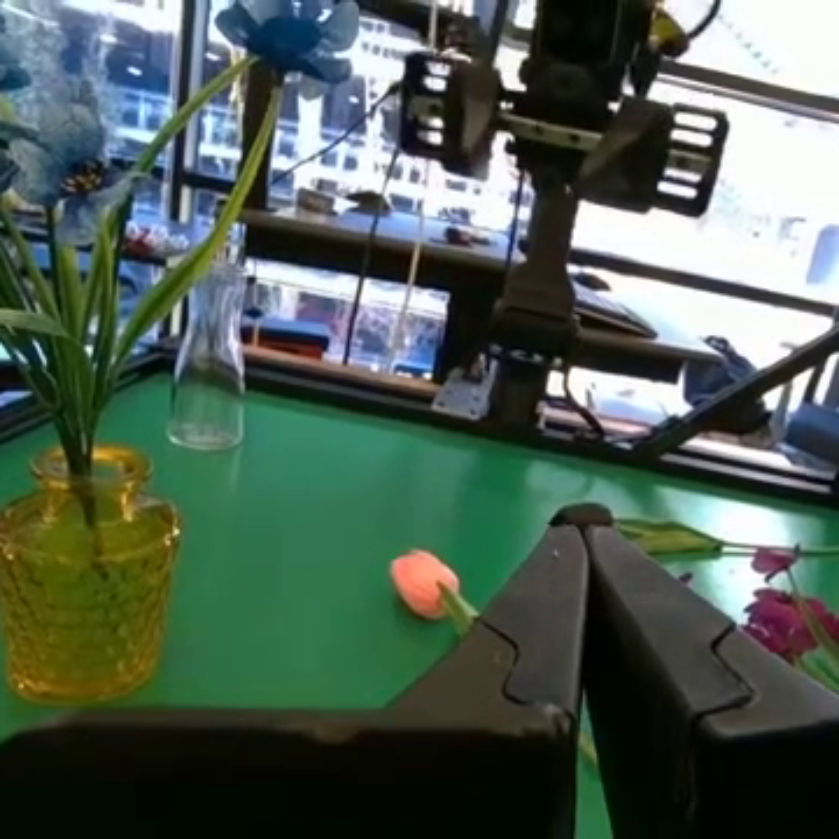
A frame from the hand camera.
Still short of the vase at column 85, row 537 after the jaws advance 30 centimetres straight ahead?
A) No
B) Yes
A) No

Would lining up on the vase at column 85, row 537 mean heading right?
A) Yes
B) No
B) No

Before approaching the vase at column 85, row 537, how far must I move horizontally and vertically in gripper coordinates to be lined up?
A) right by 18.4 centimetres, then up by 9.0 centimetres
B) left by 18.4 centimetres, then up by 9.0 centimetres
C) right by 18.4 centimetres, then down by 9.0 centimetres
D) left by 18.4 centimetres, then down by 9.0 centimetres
D) left by 18.4 centimetres, then down by 9.0 centimetres

